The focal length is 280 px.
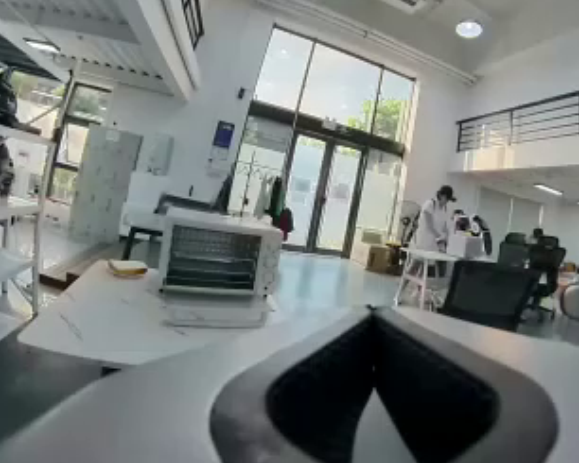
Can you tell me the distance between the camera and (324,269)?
479.5 centimetres

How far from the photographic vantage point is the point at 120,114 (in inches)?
171.43

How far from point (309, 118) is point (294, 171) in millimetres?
1037

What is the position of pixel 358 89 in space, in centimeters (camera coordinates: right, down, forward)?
(128.7, -280.7, 507.4)

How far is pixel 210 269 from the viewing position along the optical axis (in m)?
1.109

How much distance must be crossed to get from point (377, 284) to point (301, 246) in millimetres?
1693

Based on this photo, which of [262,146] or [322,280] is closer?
[322,280]

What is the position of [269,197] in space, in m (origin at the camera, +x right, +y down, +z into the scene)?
(-0.339, -0.560, 4.860)

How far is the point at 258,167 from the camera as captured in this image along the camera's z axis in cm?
497.9

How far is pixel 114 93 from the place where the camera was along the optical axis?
14.054 feet

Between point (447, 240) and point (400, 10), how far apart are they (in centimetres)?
465.9

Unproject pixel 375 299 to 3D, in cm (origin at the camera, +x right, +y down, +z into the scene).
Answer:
(106.9, 90.7, 361.2)

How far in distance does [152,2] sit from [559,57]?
19.892 ft

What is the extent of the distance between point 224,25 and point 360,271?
4991 millimetres

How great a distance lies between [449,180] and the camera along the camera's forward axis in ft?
17.156

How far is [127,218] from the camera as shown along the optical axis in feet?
14.151

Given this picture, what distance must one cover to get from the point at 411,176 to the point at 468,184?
1432 millimetres

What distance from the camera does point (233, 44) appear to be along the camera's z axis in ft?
14.601

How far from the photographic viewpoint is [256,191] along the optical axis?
4.988 m

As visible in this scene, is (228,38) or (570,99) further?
(228,38)
